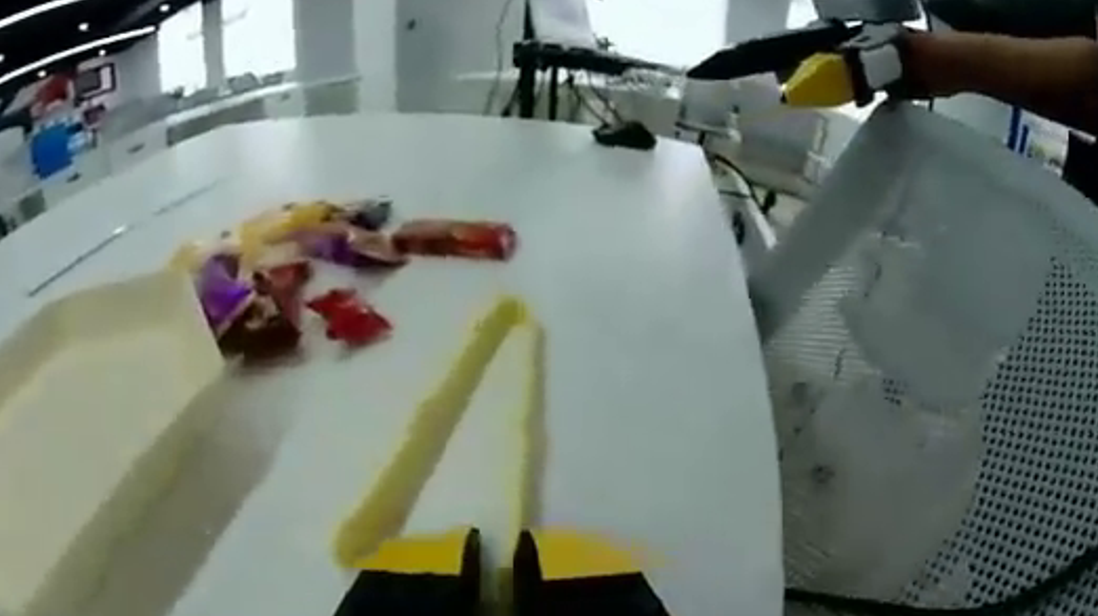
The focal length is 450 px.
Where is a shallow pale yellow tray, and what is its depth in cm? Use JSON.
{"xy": [116, 364], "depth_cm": 16.5}
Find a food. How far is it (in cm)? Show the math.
Position in the image: (468, 238)
Edge pixels: (394, 234), (516, 242)
Apparent span = sqrt((516 - 394)^2 + (242 - 234)^2) = 122 px
Real span: about 7.6 cm
Depth = focal length * real span / apparent span = 450 * 7.6 / 122 = 28.0 cm
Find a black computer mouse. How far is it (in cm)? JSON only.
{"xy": [632, 133], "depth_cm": 56.2}
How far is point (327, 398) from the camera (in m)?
0.17
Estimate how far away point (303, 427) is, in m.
0.15
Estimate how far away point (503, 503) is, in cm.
13.3
